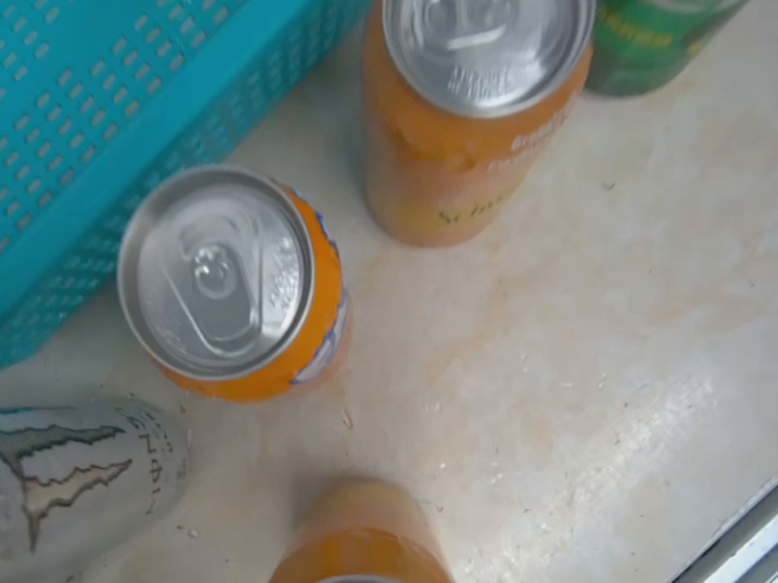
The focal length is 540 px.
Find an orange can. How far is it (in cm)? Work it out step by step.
Location: (478, 30)
Edges: (362, 57), (583, 84)
Size in pixels = √((583 - 362)² + (84 - 57)²) = 223 px
Actual size ≈ 5.8 cm
Depth = focal length · actual size / size in pixels = 540 · 5.8 / 223 = 14.0 cm
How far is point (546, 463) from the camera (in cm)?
24.2
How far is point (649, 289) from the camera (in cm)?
23.9
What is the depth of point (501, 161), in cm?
15.3
